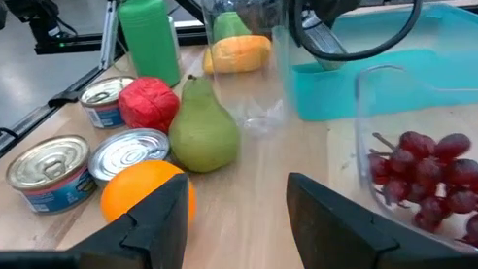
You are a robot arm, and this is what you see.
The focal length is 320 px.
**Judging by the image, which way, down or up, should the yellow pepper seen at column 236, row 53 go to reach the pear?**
down

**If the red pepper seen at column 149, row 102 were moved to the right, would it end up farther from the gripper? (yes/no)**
no

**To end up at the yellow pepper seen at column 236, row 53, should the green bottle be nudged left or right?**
right

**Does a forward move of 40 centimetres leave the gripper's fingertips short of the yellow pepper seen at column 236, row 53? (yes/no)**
no

